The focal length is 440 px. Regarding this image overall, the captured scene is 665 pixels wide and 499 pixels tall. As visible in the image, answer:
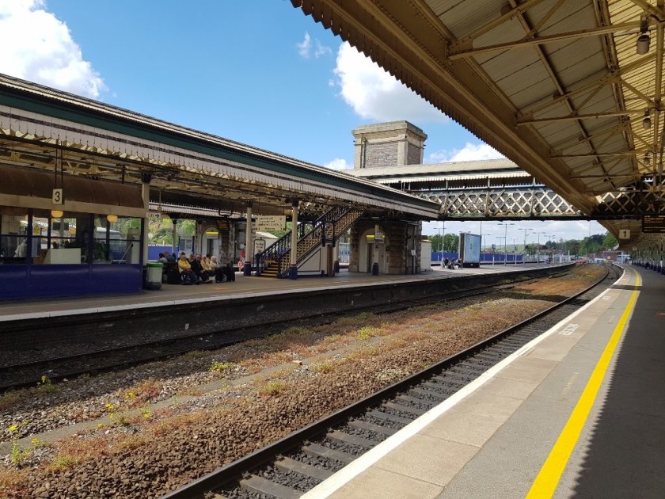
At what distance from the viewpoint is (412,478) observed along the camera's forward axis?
12.6ft

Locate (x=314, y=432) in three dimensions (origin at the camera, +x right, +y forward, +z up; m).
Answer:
(-0.20, 4.97, -2.07)

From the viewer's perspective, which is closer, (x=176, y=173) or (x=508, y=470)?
(x=508, y=470)

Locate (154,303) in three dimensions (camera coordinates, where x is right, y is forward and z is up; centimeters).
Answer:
(-455, 1121, -139)

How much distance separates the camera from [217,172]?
44.8ft

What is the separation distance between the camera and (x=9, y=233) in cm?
1046

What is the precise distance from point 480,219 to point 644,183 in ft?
37.7

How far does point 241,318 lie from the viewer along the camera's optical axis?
13297 millimetres

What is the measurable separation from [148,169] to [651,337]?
14965 millimetres

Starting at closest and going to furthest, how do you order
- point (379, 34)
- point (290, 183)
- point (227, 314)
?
point (379, 34) → point (227, 314) → point (290, 183)

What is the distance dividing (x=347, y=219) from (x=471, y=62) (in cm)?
1751

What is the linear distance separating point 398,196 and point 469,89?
1600 cm

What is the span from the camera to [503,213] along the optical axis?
30312 mm

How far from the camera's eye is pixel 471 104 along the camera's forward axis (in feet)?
30.0

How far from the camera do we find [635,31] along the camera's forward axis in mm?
7629

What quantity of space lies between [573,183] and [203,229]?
24.1 metres

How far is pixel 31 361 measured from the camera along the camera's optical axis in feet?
26.0

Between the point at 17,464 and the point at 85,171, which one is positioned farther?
the point at 85,171

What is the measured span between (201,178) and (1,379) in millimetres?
10493

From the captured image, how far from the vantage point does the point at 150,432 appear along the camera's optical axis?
4863 mm

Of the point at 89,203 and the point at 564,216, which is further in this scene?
the point at 564,216

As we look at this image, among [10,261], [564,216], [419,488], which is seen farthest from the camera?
[564,216]

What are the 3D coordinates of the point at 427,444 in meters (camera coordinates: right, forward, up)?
(0.97, 4.51, -2.01)
